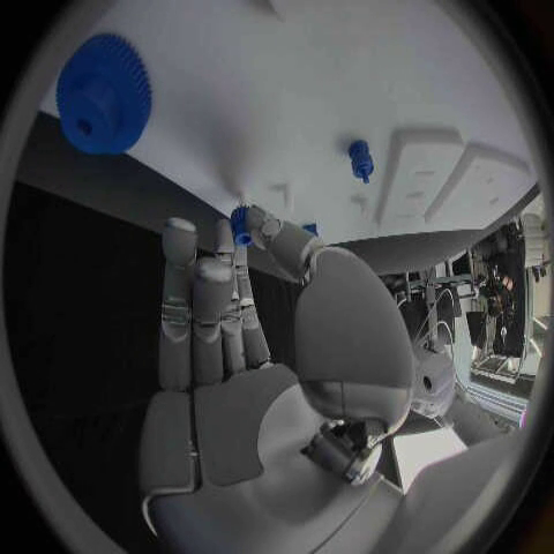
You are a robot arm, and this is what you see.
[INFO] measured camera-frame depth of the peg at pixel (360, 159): 7.5 cm
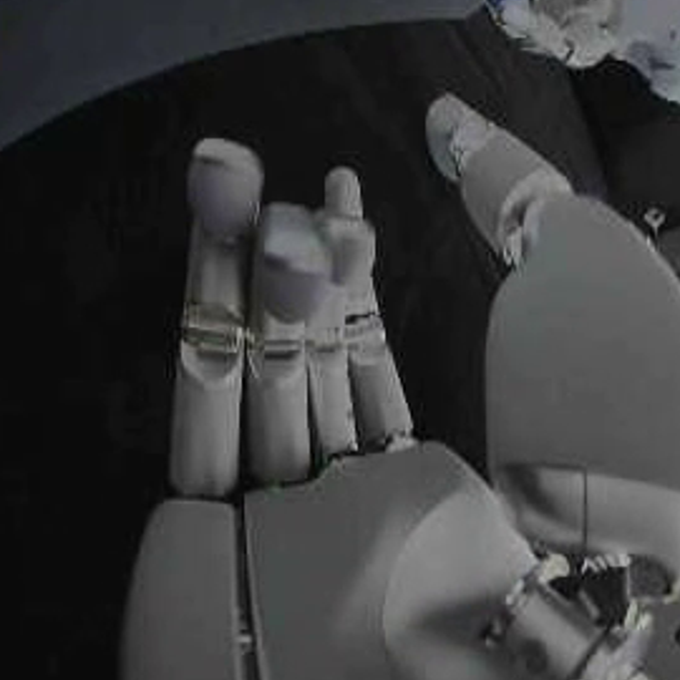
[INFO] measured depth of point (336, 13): 34.1 cm
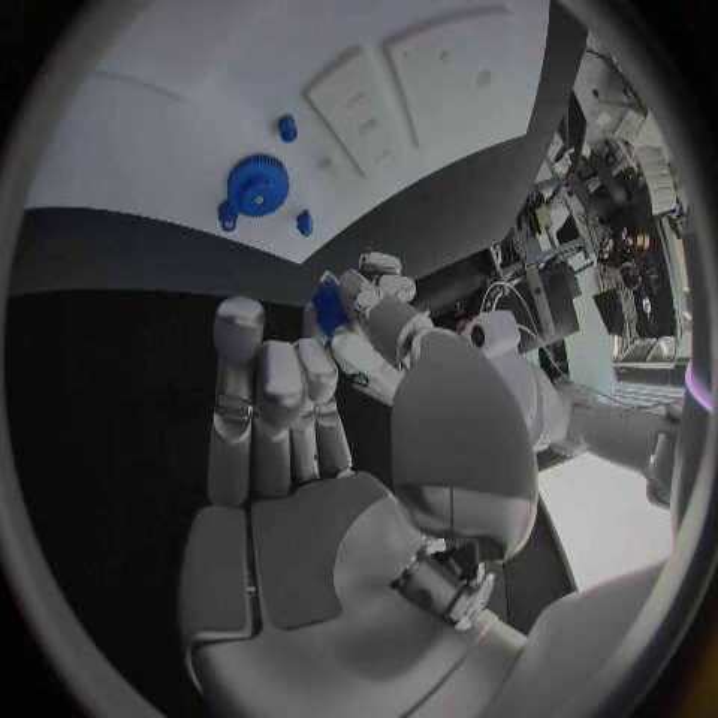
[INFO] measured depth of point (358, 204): 24.3 cm
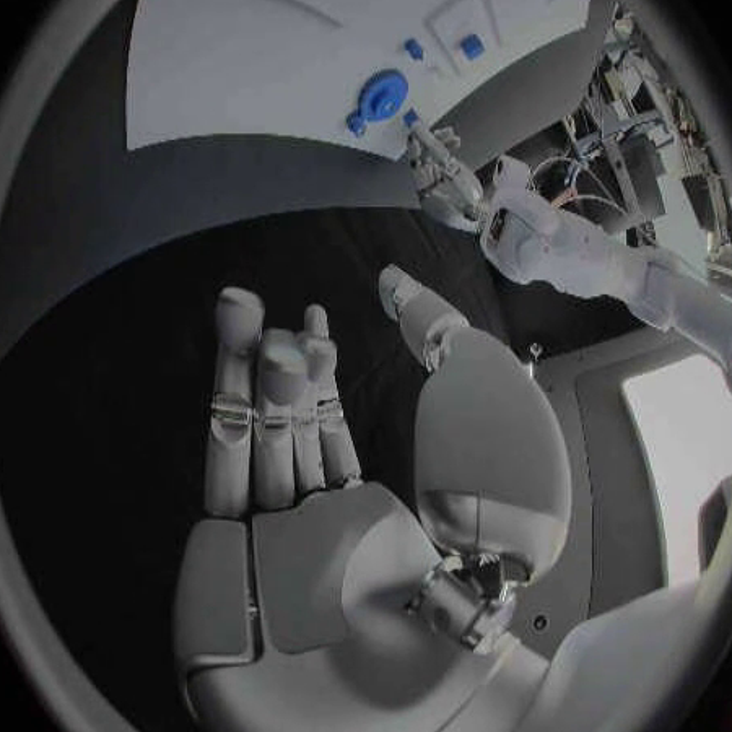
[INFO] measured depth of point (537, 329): 276.7 cm
